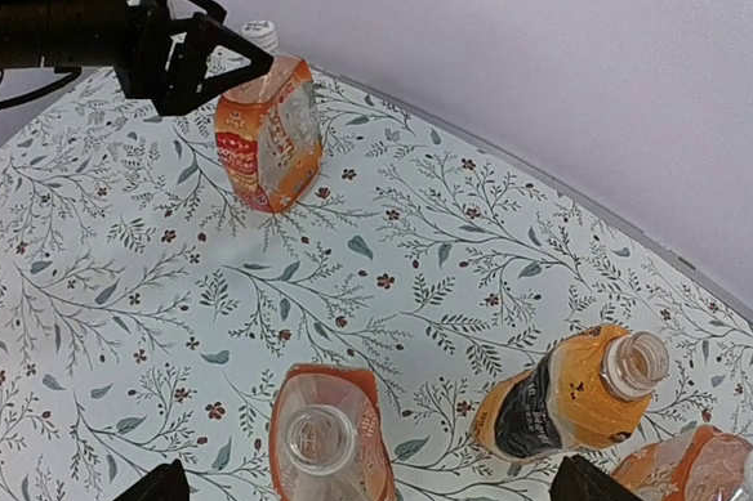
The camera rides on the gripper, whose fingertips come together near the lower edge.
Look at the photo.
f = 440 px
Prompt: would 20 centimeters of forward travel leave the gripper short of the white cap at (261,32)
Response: Yep

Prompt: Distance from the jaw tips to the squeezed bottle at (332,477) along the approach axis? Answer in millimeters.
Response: For the fingertips to be even with the squeezed bottle at (332,477), the arm must advance 65 millimeters.

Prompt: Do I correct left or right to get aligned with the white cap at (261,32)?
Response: Relative to the end effector, the white cap at (261,32) falls on the left.

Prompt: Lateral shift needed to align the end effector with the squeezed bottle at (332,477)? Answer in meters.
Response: The lateral move that lines the hand up with the squeezed bottle at (332,477) is 0.016 meters left.

